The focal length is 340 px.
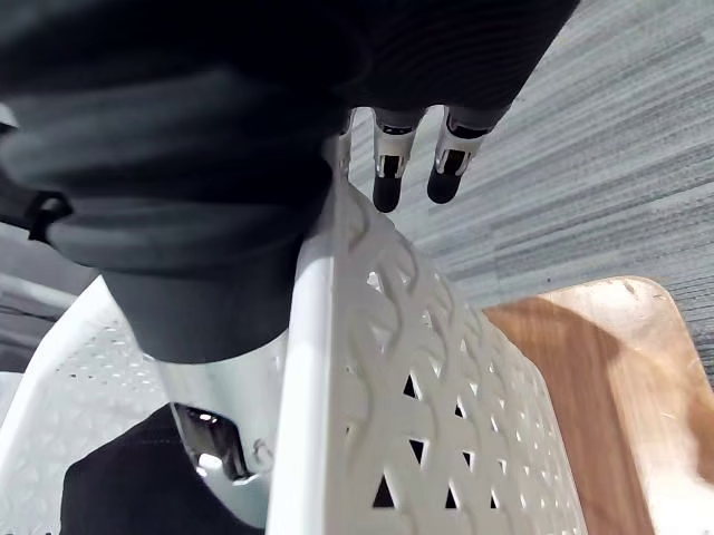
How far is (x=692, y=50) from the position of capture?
0.522m

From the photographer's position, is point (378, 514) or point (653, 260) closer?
point (378, 514)

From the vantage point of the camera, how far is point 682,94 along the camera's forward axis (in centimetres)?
51.3

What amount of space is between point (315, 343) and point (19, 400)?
0.243 meters

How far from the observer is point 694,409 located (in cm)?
10.5

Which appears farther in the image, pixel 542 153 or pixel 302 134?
pixel 542 153

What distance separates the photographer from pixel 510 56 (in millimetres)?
65

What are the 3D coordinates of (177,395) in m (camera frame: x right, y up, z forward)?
(-0.032, -0.022, 0.063)

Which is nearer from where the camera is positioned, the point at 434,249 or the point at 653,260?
the point at 653,260

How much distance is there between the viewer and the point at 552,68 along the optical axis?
0.692m

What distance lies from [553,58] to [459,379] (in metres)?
0.879

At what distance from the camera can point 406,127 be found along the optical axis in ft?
0.407

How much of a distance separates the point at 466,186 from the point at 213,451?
762 millimetres

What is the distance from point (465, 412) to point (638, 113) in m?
0.718

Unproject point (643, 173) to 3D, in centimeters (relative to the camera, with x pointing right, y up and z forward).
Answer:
(45.2, 16.5, 51.4)

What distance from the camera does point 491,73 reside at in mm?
69

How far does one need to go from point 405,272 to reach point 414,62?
0.137ft

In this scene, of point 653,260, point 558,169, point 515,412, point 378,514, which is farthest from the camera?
point 558,169

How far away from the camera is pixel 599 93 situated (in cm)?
60.6

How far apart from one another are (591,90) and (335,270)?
0.799 meters

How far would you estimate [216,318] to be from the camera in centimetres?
5.6

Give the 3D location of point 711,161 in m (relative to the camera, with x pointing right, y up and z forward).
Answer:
(0.509, 0.168, 0.461)

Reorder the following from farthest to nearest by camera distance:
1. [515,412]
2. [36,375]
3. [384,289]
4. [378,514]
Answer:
[36,375], [515,412], [384,289], [378,514]
